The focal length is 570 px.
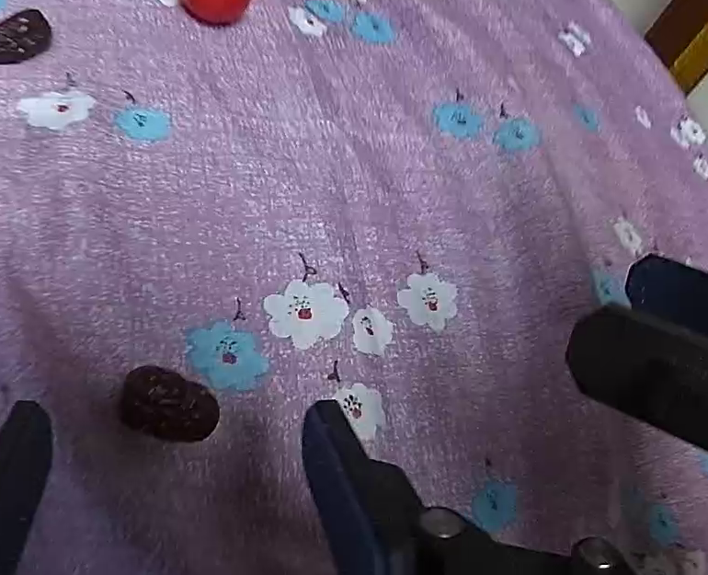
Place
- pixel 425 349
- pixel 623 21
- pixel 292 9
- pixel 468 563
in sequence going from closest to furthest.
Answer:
pixel 468 563 < pixel 425 349 < pixel 292 9 < pixel 623 21

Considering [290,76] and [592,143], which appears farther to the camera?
[592,143]

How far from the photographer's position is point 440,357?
0.645 ft

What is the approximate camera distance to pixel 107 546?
125mm

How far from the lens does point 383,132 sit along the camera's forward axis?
0.236 m

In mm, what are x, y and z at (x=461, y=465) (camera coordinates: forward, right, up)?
(182, 38, -58)

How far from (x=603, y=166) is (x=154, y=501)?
0.965 ft

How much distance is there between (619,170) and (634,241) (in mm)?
51

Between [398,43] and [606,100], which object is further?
[606,100]

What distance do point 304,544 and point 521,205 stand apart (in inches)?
6.41

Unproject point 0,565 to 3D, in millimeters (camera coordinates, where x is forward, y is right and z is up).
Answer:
(67, -50, -44)

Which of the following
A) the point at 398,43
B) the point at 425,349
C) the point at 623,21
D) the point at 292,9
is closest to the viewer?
the point at 425,349

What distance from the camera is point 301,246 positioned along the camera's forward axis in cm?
19.1

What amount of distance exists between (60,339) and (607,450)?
21.0 cm

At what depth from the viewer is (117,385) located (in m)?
0.144

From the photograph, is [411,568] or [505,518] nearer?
[411,568]

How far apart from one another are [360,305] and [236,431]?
60 mm

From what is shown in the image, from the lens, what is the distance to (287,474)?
0.155m

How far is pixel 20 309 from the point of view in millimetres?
141

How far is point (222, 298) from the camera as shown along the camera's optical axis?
0.171 m

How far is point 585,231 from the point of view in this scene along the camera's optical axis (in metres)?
0.270

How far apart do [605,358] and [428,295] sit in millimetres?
103

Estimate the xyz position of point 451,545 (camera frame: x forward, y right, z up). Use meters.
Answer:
(0.078, 0.017, -0.038)
